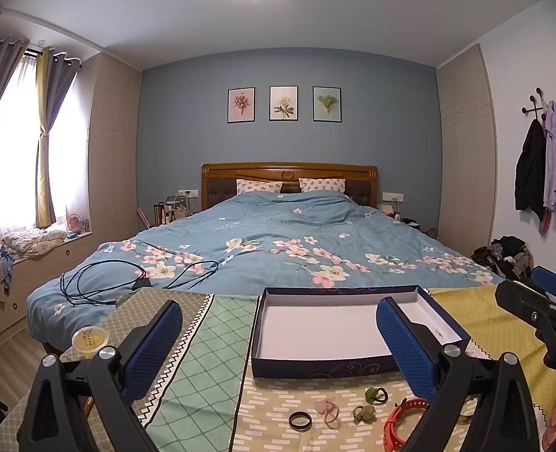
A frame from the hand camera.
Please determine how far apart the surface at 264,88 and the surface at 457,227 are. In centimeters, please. I'd say 250.3cm.
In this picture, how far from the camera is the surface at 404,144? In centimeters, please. The depth is 227.3cm.
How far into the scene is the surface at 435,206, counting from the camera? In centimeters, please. About 237.0cm from the camera.
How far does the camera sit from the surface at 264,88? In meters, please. About 2.290m.
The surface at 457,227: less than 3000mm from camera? Yes.
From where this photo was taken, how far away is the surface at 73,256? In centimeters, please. Depth: 160.4cm.
